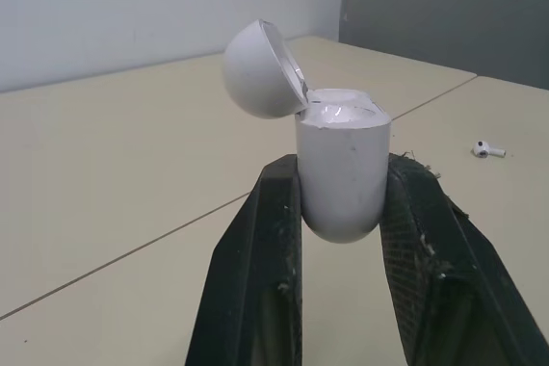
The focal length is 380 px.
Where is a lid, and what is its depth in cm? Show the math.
Location: (262, 74)
Edge pixels: (238, 34), (283, 115)
Span in the image = √((283 − 238)² + (115 − 34)²) = 93 px
Actual span ≈ 1.9 cm
Distance from the camera = focal length × actual span ÷ span in the image = 380 × 1.9 ÷ 93 = 7.8 cm
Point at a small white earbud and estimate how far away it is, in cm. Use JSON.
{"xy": [483, 149], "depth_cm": 35.2}
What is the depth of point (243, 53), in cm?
7.4
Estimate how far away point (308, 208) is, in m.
0.081
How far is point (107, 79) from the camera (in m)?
0.551
